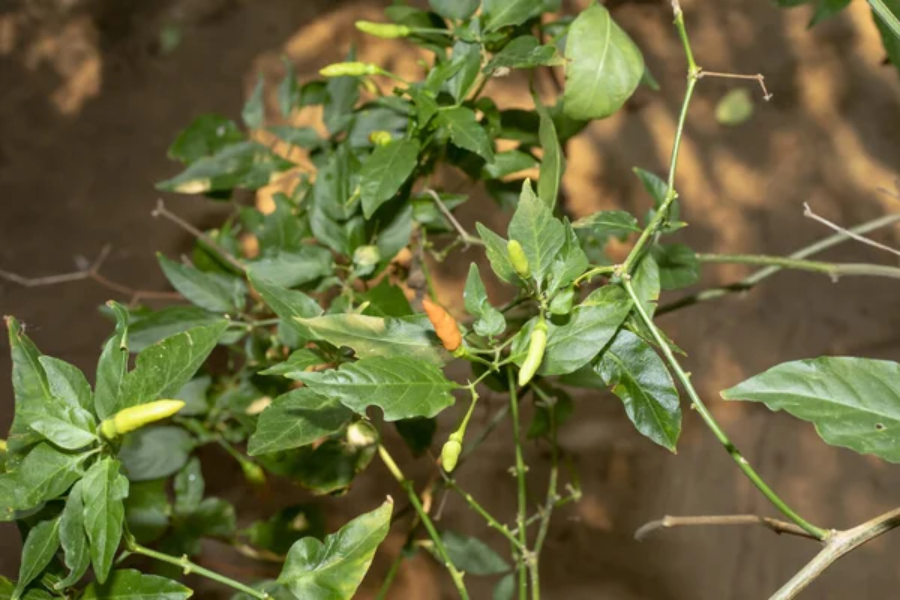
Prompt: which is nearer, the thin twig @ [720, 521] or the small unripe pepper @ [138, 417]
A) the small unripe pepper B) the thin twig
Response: A

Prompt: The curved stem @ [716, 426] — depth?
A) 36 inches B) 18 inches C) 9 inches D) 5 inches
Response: B

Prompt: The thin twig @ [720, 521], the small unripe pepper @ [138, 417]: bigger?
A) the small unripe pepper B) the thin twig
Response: B

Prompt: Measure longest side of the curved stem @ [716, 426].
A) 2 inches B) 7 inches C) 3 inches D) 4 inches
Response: D

